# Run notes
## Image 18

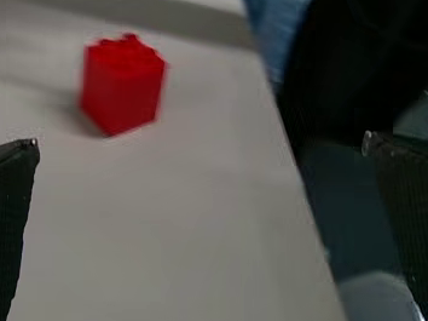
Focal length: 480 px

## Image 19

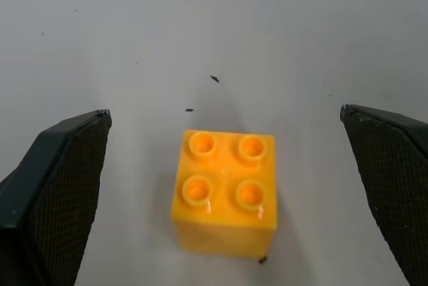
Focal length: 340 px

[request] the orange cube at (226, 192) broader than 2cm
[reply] yes
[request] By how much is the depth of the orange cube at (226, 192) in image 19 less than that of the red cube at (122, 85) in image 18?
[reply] 11.2cm
